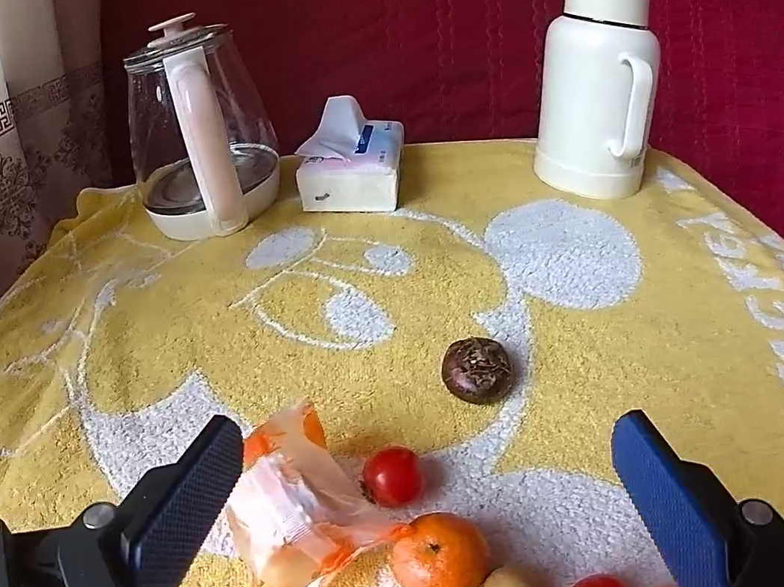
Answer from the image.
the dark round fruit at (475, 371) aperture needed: 40 millimeters.
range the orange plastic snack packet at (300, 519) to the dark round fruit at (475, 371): 126 millimeters.
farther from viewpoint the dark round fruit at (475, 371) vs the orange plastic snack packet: The dark round fruit.
